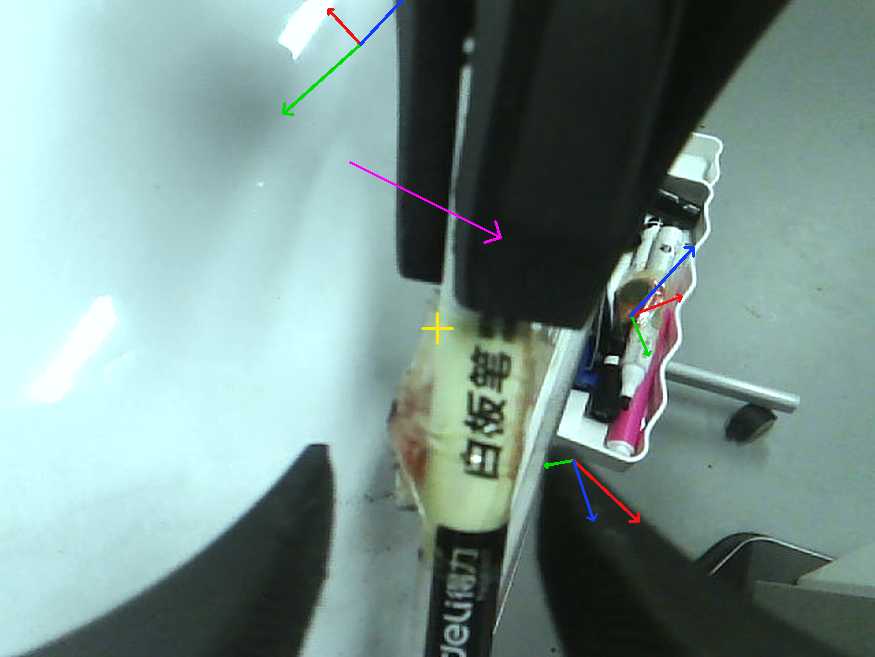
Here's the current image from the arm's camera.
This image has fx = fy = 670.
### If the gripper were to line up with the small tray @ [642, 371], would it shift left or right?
right

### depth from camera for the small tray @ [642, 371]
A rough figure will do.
Its depth is about 0.38 metres.

